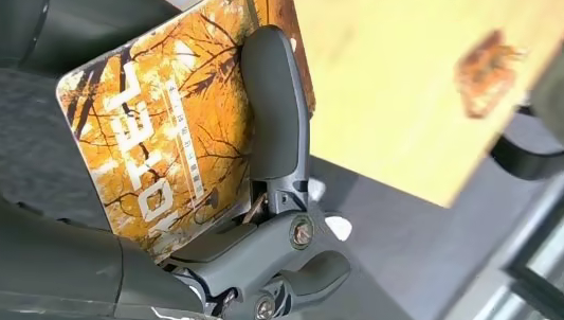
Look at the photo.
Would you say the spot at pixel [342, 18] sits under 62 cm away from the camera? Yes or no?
Yes

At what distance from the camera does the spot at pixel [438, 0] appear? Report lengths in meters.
0.358 m

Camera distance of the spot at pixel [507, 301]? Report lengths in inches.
114.8 in

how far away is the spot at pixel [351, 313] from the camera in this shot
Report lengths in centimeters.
111.4 cm

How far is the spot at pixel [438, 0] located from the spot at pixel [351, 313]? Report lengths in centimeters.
90.4 cm

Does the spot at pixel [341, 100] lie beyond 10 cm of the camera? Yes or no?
Yes

